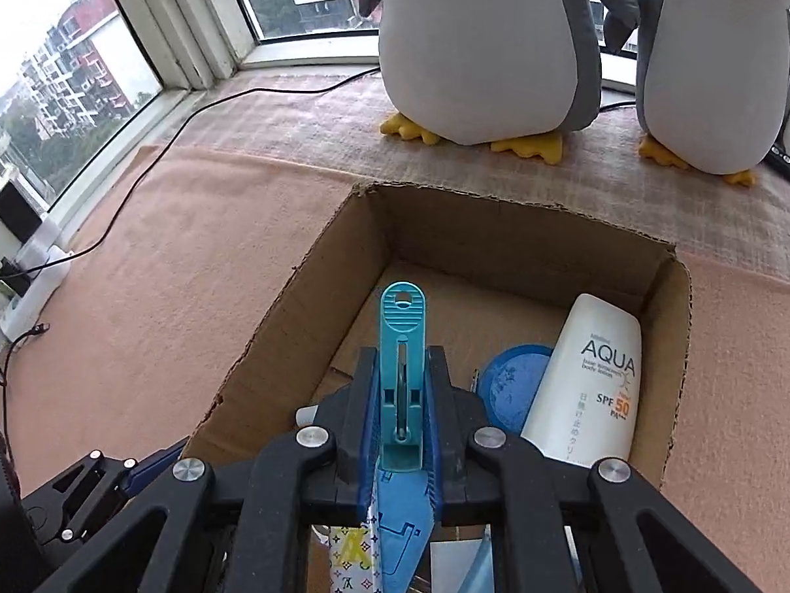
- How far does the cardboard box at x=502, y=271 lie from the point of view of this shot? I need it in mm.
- 211 mm
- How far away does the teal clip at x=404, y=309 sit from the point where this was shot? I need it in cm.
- 11.1 cm
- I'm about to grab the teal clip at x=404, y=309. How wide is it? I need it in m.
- 0.011 m
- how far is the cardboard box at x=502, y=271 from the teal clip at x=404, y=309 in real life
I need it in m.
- 0.114 m
